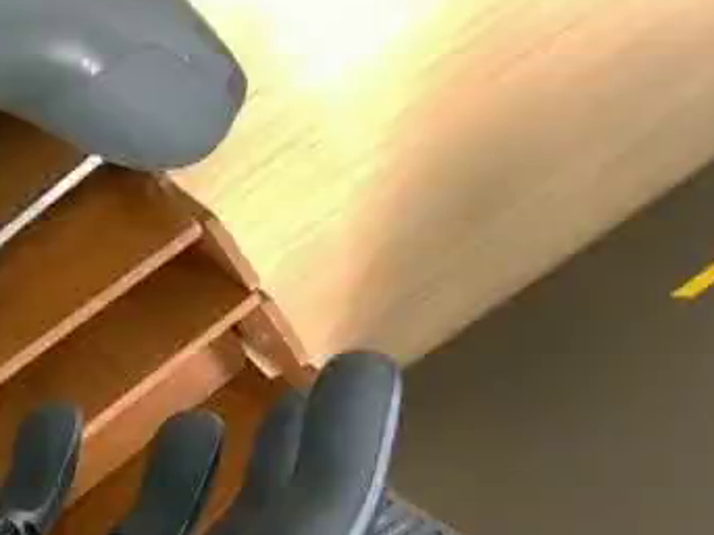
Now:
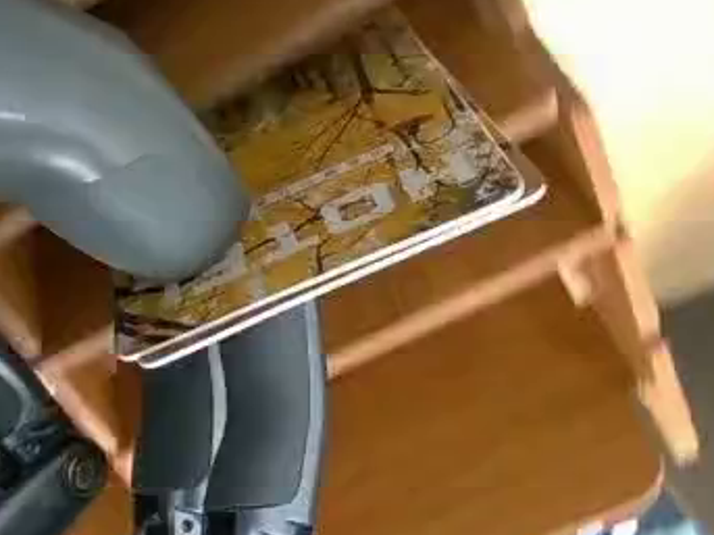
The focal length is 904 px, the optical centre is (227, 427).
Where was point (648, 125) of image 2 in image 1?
[297, 233]
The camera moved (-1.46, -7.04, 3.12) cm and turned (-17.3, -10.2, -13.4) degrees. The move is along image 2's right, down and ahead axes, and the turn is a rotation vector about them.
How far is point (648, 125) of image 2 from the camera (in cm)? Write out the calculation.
In image 1: (297, 233)
Lens distortion: small
Without the rotation = (297, 233) rotated by (17.3, 10.2, 13.4) degrees = (568, -47)
Parallax in y = -47 - 125 = -172 px
Pixels from centre = -47 - 427 = -474 px
Depth = (focal length * move down - pixels from centre * move ahead) / parallax = (904 * (-7.04) - (-474) * 3.12) / (-172) = (-6364.16 - (-1478.88)) / (-172) = -4885.28 / (-172) = 28.4 cm
